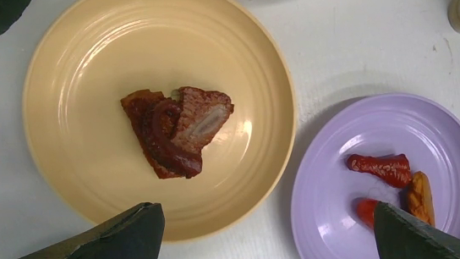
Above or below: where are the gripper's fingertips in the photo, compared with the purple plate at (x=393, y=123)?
below
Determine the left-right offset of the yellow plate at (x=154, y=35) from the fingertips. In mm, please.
left 91
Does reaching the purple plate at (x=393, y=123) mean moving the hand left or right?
right
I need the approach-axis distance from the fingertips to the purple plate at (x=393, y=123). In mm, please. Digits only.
170
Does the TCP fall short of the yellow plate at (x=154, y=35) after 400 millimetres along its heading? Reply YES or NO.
NO
